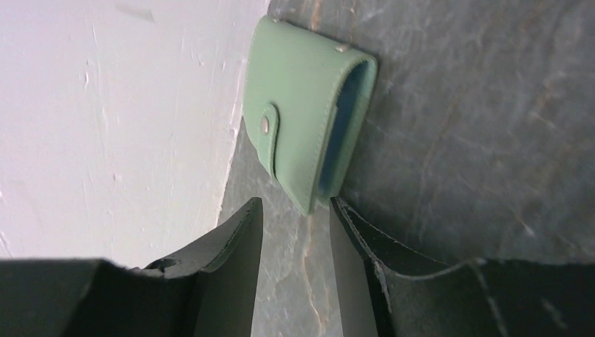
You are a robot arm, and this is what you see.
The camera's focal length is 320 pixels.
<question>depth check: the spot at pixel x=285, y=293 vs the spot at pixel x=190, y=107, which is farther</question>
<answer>spot at pixel x=190, y=107</answer>
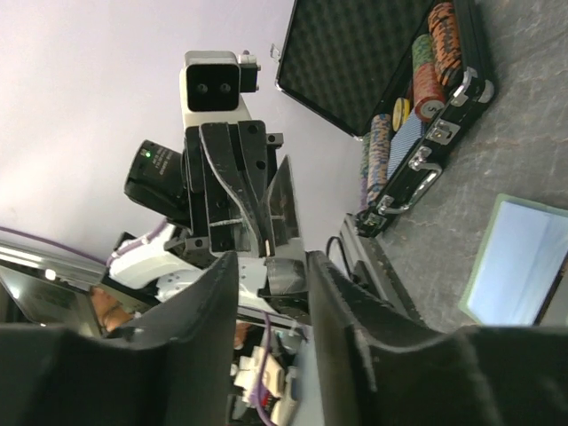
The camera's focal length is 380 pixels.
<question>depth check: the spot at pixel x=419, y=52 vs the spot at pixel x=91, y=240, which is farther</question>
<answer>spot at pixel x=91, y=240</answer>
